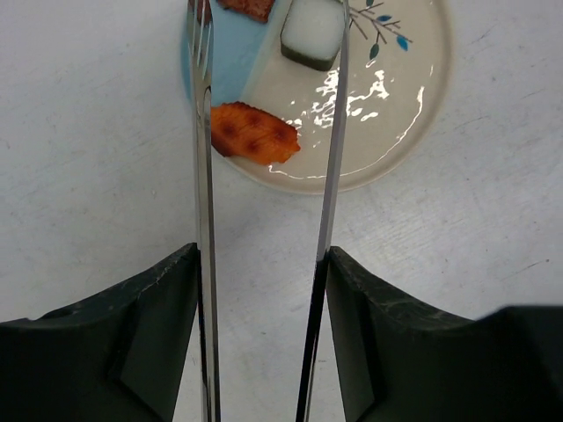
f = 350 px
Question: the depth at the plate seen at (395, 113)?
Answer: roughly 10.7in

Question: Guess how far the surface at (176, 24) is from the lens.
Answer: roughly 10.7in

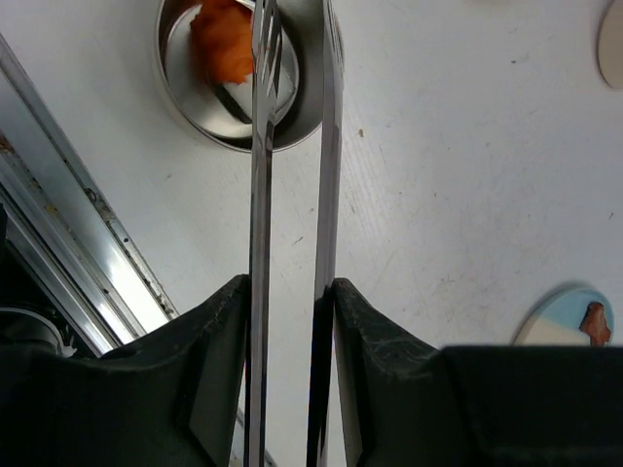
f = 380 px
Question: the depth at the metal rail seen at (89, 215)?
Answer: roughly 10.7in

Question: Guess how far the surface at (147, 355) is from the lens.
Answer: roughly 2.7in

